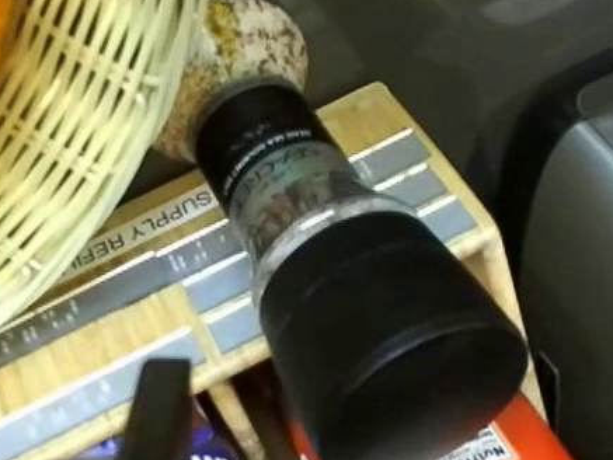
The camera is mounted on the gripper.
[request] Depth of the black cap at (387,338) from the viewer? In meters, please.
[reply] 0.237 meters.
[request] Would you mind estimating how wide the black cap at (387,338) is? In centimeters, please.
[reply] 5.5 centimeters.
